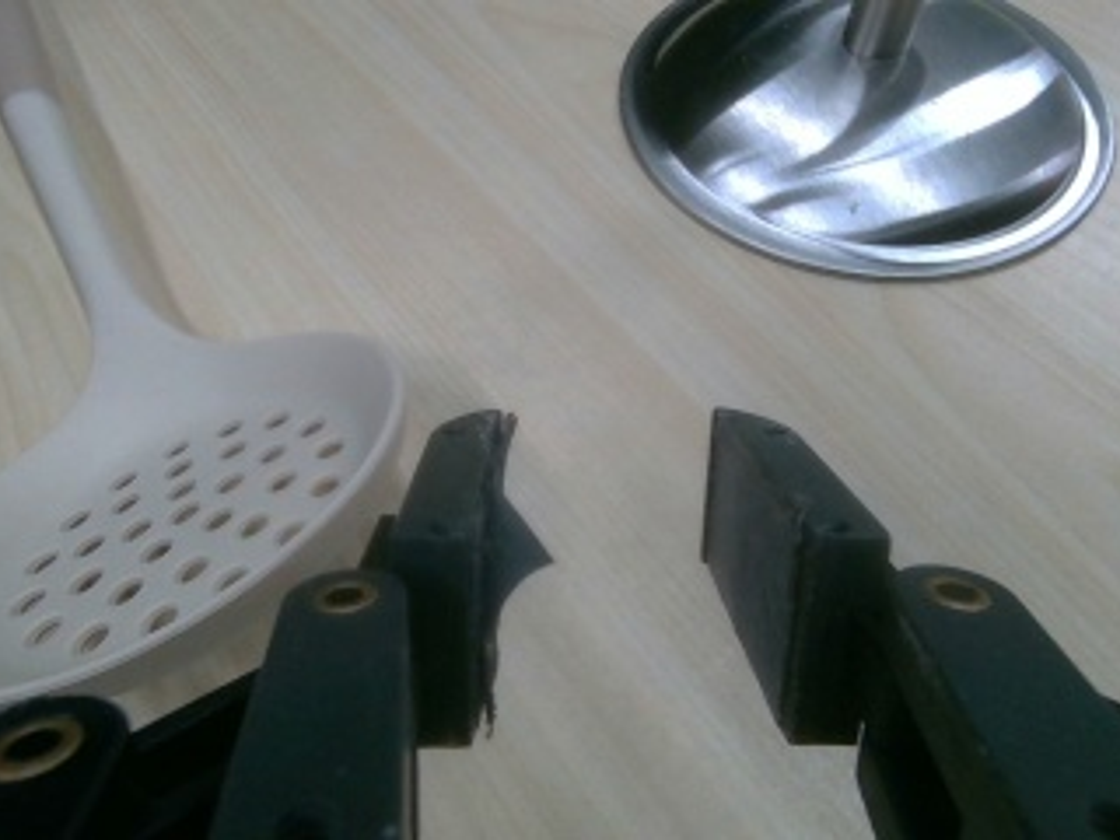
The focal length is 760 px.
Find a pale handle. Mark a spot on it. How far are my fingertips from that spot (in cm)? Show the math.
Where the fingertips would meet: pixel (597, 464), depth: about 11.2 cm
Pale handle: pixel (61, 148), depth: about 24.5 cm
Ahead = object depth - fingertip depth = 24.5 - 11.2 = 13.3 cm
Right of the fingertips: about -16.3 cm
Down from the fingertips: about -9.4 cm
Straight-line distance = sqrt(ahead^2 + right^2 + down^2) = sqrt(13.3^2 + (-16.3)^2 + (-9.4)^2) = 23.0 cm
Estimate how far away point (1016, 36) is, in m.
0.237
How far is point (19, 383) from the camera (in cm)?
20.4
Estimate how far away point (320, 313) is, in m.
0.210
